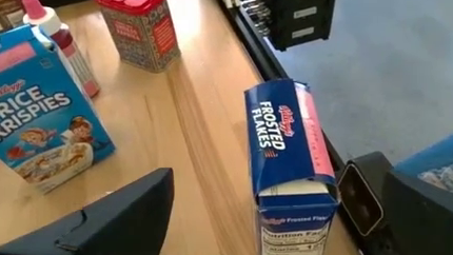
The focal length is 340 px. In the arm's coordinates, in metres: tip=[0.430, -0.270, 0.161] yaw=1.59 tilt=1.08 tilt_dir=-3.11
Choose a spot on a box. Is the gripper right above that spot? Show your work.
Box: pixel (290, 179)
Where the gripper would land: below the picture
Offset right in the picture ≈ 0.008 m
Offset up in the picture ≈ 0.024 m
Picture right, in the arm's axes = (cos(yaw), sin(yaw)) = (cos(1.59), sin(1.59)) = (-0.019, 1.000)
Picture up, in the arm's axes = (-sin(yaw), cos(yaw)) = (-1.000, -0.019)
Move = offset right × picture right + offset up × picture up = 0.008 × (-0.019, 1.000) + 0.024 × (-1.000, -0.019) = (-0.024, 0.008) m
Goal = tip + move = (0.430, -0.270) + (-0.024, 0.008) = (0.406, -0.262) m
Length of the move = √((-0.024)² + 0.008²) = 0.025 m
Lined up (within 0.02 m)? 0.025 ≥ 0.02, so no
